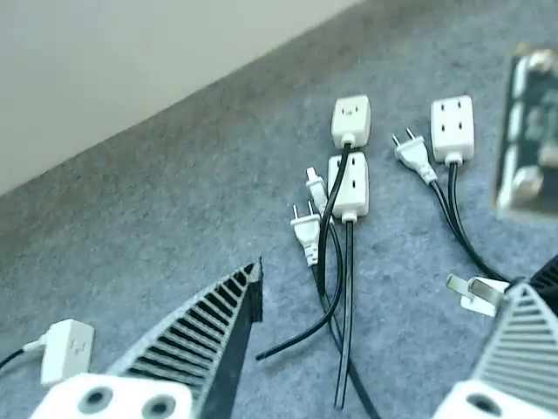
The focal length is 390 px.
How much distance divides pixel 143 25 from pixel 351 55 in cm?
21.6

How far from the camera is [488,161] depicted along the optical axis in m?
0.28

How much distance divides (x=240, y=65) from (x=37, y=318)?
1.108 ft

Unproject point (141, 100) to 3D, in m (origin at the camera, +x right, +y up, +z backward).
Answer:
(-0.162, 0.129, -0.468)

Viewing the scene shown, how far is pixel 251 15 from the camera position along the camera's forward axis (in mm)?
431

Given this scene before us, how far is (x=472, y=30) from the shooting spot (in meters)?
0.35

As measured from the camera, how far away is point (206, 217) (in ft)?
1.12

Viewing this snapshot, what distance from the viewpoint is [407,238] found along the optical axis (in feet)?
0.89

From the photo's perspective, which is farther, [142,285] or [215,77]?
[215,77]

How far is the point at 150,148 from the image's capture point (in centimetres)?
41.7

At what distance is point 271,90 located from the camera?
39.9cm

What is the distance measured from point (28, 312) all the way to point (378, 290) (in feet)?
1.02

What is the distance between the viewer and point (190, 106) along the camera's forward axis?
16.97 inches

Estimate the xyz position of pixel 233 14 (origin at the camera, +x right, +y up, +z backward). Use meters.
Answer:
(-0.048, 0.210, -0.426)

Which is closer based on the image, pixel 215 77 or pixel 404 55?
pixel 404 55

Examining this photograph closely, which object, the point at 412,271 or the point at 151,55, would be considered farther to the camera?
the point at 151,55

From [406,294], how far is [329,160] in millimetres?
128
